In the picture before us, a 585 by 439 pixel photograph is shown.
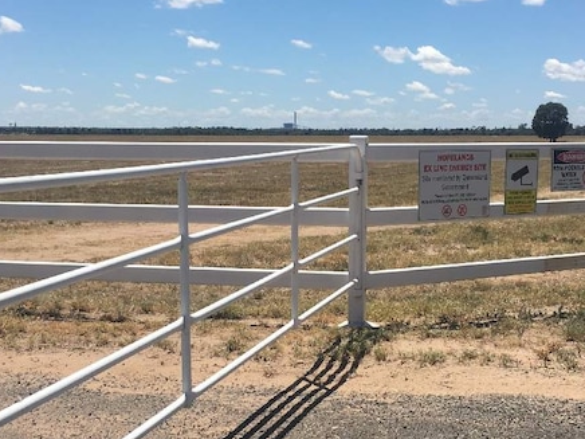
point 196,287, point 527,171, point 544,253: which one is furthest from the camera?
point 544,253

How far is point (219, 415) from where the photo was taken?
469 centimetres

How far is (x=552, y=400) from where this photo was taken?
479 cm

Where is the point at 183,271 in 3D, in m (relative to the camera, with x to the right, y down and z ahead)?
(-0.56, 0.27, 4.23)

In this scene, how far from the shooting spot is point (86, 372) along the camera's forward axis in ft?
11.4

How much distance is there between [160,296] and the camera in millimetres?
8887

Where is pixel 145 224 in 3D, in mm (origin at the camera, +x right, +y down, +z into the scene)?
(-3188, 124, 18042)

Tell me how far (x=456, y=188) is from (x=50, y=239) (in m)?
10.4

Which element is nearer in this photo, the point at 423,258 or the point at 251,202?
the point at 423,258

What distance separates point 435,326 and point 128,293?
3677 millimetres

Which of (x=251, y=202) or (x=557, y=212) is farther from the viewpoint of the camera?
(x=251, y=202)

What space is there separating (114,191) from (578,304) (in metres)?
23.4

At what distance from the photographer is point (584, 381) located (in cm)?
520

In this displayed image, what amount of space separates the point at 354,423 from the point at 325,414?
0.23 m

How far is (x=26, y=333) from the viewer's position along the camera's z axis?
670cm

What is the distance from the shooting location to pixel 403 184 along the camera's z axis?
32566 mm

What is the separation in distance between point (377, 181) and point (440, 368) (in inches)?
1166

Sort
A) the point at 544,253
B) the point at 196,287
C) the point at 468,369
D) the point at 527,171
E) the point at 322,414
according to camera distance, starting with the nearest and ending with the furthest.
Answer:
the point at 322,414 < the point at 468,369 < the point at 527,171 < the point at 196,287 < the point at 544,253

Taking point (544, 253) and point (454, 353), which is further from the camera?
point (544, 253)

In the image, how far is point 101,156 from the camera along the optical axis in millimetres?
6908

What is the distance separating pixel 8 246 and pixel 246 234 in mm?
4372

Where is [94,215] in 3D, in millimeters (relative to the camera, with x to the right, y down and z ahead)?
(-1724, -32, 7262)

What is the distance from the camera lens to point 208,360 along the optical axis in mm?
5902
